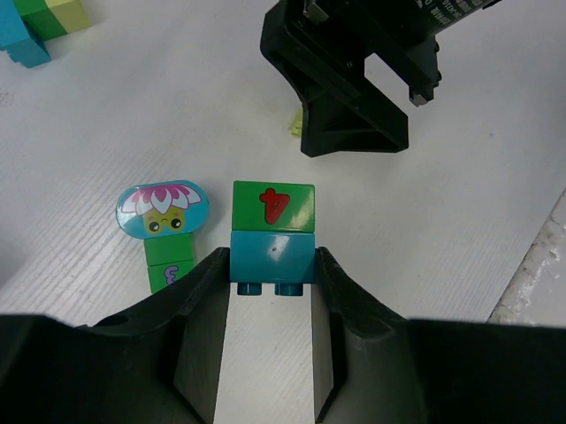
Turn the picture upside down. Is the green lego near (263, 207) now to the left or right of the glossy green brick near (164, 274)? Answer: Left.
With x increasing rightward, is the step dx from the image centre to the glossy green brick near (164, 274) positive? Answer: No.
